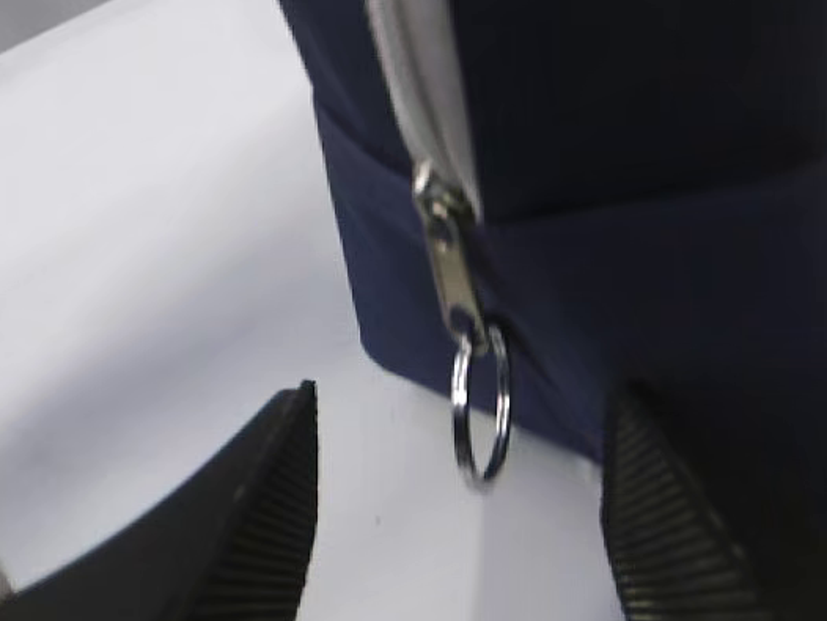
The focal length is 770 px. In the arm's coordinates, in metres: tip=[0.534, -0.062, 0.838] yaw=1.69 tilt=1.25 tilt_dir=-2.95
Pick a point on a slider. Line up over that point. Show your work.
Slider: at (453, 264)
Where the gripper would land: (519, 613)
Offset right in the picture ≈ 0.003 m
Offset up in the picture ≈ 0.024 m
Picture right, in the arm's axes = (cos(yaw), sin(yaw)) = (cos(1.69), sin(1.69)) = (-0.119, 0.993)
Picture up, in the arm's axes = (-sin(yaw), cos(yaw)) = (-0.993, -0.119)
Move = offset right × picture right + offset up × picture up = 0.003 × (-0.119, 0.993) + 0.024 × (-0.993, -0.119) = (-0.024, 0.000) m
New position = tip + move = (0.534, -0.062) + (-0.024, 0.000) = (0.510, -0.062) m
Length of the move = √((-0.024)² + 0.000²) = 0.024 m
Lined up before the move (within 0.02 m)? 0.024 ≥ 0.02, so no
